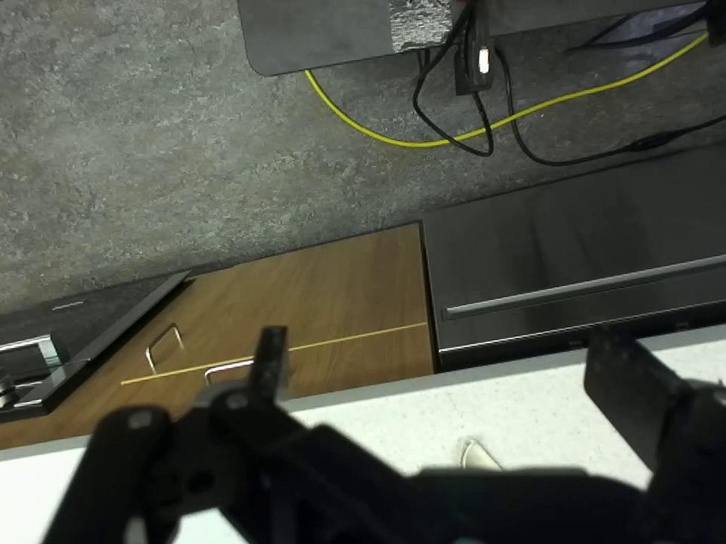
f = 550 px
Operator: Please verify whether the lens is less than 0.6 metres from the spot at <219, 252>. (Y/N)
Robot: N.
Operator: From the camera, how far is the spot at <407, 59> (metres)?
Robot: In this image, the depth of the spot at <407, 59> is roughly 1.298 metres.
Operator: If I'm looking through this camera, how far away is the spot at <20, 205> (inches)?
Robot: In this image, the depth of the spot at <20, 205> is roughly 61.0 inches.
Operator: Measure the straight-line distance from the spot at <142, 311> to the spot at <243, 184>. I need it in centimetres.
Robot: The vector from the spot at <142, 311> to the spot at <243, 184> has a length of 48.6 centimetres.
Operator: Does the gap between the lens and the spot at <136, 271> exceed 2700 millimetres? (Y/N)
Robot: N.
